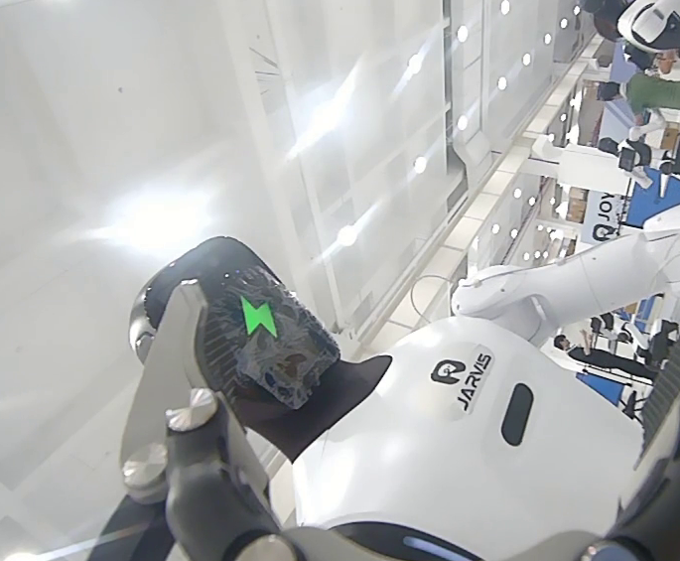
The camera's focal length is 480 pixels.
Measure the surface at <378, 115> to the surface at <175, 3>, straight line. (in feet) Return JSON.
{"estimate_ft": 7.9}
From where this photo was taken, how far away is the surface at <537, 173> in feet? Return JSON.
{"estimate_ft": 21.2}
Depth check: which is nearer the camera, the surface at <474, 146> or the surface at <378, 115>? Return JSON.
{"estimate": "surface at <378, 115>"}
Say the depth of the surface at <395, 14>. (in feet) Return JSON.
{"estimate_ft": 16.7}
